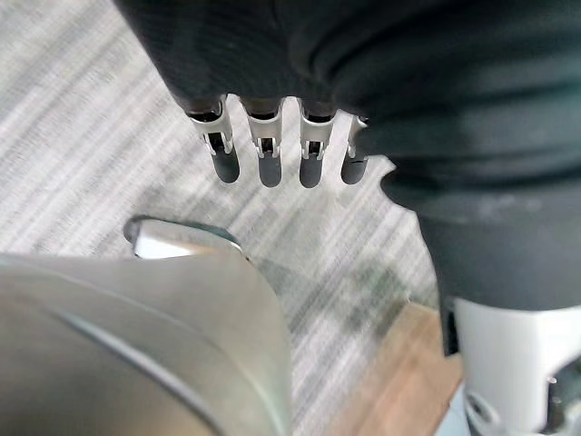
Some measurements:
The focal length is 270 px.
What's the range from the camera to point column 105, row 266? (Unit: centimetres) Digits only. 13.8
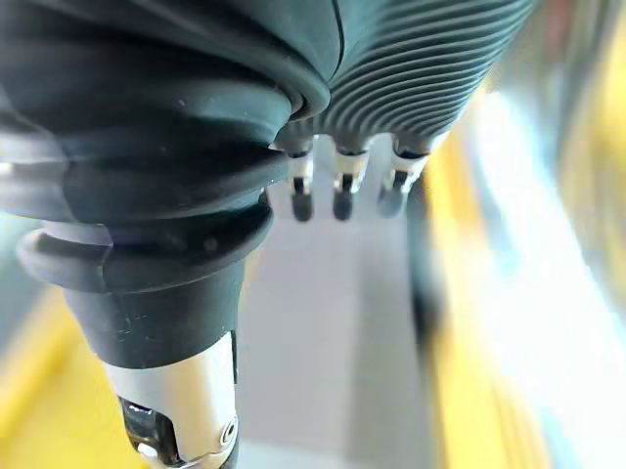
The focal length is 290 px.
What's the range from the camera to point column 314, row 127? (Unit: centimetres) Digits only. 10.3
